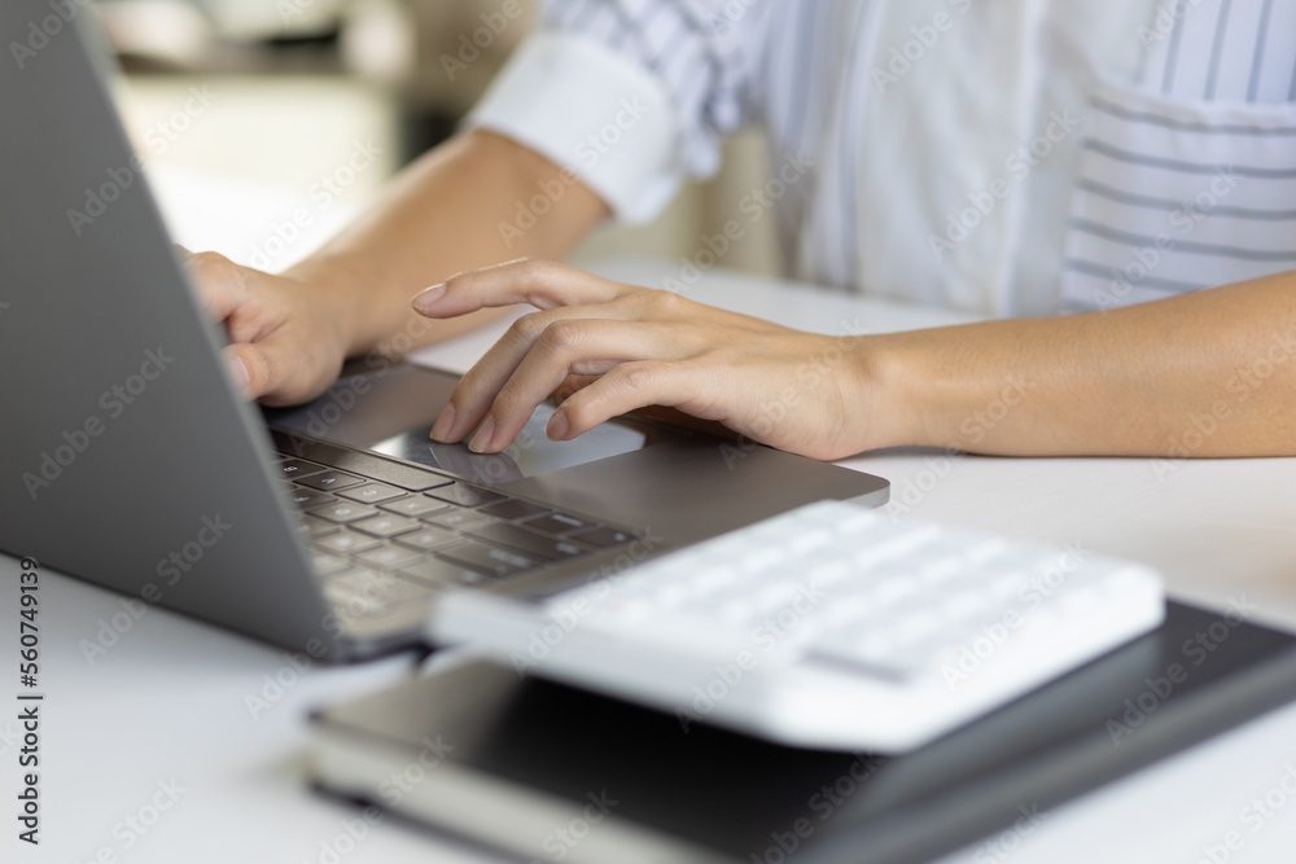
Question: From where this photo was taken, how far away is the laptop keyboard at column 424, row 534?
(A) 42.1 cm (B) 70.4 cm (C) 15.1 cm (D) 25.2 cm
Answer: B

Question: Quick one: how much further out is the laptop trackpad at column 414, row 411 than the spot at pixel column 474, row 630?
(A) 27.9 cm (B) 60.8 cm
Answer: A

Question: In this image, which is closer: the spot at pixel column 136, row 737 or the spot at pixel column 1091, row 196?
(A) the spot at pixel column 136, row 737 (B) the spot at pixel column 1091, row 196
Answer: A

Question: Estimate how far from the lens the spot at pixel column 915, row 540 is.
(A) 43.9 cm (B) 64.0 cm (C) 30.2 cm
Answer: B

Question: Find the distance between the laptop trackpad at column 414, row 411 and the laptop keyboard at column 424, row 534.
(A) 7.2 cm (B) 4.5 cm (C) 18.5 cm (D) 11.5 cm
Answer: C

